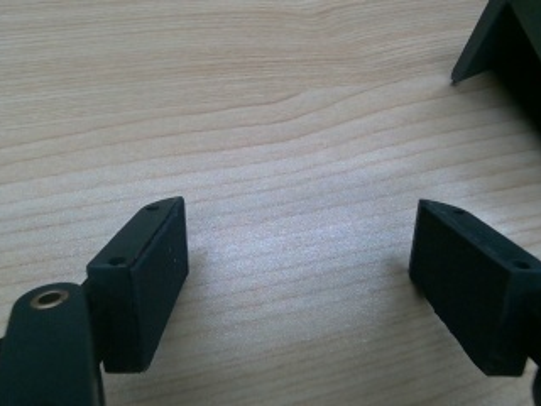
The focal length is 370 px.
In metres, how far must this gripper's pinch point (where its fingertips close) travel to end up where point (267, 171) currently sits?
0.023

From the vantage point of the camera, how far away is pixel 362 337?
0.100 meters

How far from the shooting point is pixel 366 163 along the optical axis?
128mm

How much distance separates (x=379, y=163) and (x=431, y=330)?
5.6 cm

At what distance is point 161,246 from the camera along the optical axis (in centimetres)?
7.5

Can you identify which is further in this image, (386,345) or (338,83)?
(338,83)

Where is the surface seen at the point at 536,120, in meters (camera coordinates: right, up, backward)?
(0.100, 0.031, -0.138)

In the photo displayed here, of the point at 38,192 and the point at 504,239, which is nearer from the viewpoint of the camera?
the point at 504,239

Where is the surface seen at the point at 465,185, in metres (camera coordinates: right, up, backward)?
(0.066, 0.006, -0.124)

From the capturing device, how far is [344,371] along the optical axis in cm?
9.6

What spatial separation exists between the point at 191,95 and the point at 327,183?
2.47 inches

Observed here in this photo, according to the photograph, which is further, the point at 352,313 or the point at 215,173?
the point at 215,173

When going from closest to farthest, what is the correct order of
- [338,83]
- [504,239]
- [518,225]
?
[504,239]
[518,225]
[338,83]

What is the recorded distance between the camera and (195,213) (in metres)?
0.117

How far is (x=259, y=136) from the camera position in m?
0.132

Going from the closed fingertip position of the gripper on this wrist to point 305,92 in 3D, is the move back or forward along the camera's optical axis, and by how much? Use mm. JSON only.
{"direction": "forward", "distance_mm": 30}

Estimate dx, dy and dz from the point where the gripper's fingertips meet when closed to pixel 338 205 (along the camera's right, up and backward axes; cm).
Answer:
(1.4, 0.7, -0.6)

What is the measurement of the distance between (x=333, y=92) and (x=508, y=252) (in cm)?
9.4

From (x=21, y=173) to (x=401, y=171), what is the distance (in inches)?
5.09

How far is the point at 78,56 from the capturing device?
0.150 metres

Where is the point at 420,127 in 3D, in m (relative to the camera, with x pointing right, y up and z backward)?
(0.055, 0.028, -0.136)

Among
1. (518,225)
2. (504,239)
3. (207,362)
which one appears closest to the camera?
(504,239)

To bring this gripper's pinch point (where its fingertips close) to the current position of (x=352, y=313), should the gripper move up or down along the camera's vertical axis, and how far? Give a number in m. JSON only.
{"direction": "down", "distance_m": 0.024}

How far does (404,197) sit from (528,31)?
6.3 centimetres

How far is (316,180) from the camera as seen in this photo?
4.88 inches

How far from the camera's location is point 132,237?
0.072 m
